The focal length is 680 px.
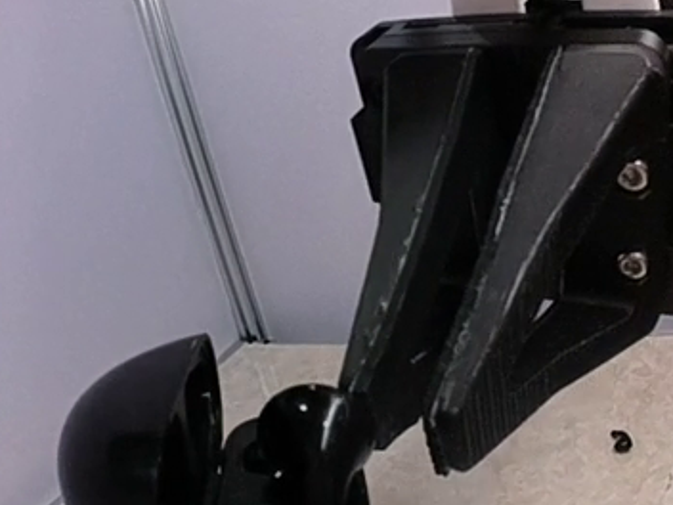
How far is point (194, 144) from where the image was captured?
0.974 metres

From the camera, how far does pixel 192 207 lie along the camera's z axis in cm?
98.5

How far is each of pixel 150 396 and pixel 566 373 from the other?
0.298ft

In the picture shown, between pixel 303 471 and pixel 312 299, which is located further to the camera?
pixel 312 299

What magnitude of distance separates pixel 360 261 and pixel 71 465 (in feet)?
2.884

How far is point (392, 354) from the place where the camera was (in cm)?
10.6

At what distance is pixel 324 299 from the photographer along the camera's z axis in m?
0.999

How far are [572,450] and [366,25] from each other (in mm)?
543

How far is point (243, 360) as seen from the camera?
0.944 m

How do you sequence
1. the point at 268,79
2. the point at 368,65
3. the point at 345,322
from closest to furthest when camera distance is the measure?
the point at 368,65, the point at 268,79, the point at 345,322

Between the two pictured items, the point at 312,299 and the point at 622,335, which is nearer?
the point at 622,335

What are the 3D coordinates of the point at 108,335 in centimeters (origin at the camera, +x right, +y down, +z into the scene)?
(-28.9, 10.7, 82.2)

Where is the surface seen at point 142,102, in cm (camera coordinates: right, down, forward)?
(-27.1, -21.1, 90.8)

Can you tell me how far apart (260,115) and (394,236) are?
837 millimetres

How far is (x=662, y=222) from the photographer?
0.131 m

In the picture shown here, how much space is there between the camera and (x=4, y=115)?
0.703 m

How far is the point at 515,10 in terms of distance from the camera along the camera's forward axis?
14.8cm

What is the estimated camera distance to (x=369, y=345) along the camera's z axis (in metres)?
0.105

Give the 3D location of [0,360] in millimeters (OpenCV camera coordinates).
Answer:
(-370, 122, 680)

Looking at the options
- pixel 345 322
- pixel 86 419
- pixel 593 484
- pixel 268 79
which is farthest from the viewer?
pixel 345 322

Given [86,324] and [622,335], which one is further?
[86,324]
